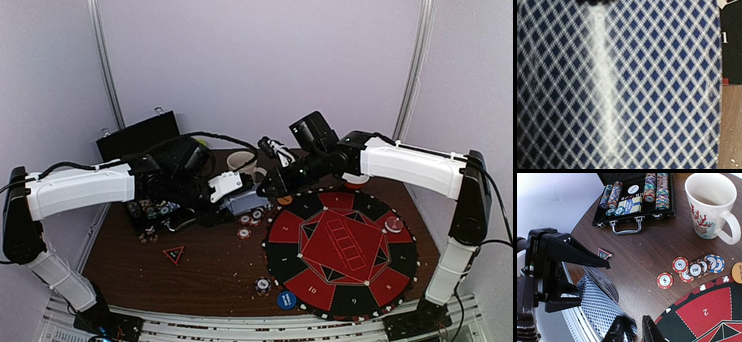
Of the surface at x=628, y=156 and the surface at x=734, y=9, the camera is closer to the surface at x=628, y=156.
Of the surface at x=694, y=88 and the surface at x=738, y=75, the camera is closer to the surface at x=694, y=88.
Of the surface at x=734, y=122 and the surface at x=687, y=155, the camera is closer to the surface at x=687, y=155.
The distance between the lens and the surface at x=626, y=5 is 6.0 centimetres.
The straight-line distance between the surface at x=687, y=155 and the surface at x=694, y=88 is 1.9 centimetres.
